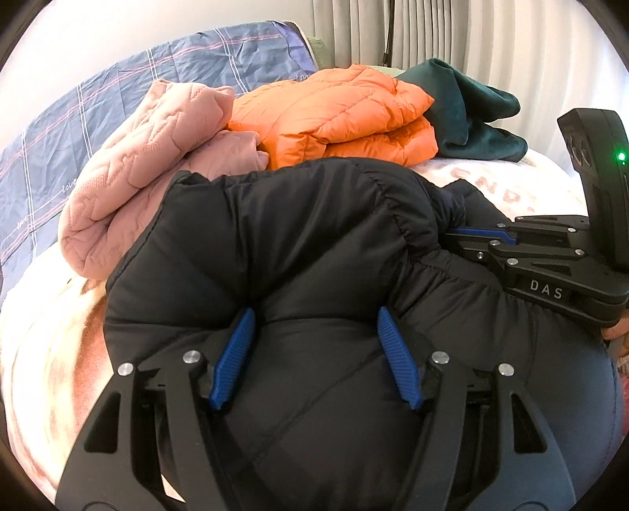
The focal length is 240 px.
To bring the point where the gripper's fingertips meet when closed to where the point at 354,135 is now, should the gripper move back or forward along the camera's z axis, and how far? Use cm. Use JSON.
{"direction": "forward", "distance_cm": 7.8}

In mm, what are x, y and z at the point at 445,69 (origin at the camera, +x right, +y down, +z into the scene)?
(162, -226, 201)

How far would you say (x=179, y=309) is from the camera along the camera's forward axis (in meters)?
0.093

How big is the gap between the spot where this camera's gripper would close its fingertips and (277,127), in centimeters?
17.6

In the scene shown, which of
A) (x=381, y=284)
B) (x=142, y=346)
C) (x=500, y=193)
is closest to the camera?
(x=142, y=346)

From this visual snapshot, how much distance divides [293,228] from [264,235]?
13 millimetres

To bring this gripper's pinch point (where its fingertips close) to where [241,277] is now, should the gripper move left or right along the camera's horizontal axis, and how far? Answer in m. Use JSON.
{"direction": "left", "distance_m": 0.033}

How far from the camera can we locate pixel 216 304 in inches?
4.08

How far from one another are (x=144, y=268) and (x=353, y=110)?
215 mm

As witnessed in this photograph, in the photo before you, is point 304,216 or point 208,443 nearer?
point 208,443

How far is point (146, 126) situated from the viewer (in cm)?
15.3

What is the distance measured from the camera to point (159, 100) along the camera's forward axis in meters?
0.165

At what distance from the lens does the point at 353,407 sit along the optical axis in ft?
0.224

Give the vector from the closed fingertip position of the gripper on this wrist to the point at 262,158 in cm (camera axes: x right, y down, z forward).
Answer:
(-4.6, -12.0, 7.1)

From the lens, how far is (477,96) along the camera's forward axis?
22.8cm

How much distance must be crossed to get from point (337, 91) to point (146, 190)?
21.0 centimetres

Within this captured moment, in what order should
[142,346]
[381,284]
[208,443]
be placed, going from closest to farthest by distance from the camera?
[208,443] < [142,346] < [381,284]

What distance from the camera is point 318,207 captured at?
111 mm

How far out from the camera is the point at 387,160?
22.5 cm

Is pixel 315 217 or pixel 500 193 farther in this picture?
pixel 500 193

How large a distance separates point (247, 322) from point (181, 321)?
1.23 inches

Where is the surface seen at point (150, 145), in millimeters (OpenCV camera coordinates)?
(-134, -88, 151)

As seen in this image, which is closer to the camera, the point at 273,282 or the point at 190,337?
the point at 190,337

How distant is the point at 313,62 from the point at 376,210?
109.8 cm

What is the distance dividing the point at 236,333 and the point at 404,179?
0.369ft

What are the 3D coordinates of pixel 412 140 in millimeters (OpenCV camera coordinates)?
(110, -126, 234)

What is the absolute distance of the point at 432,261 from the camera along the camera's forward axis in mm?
120
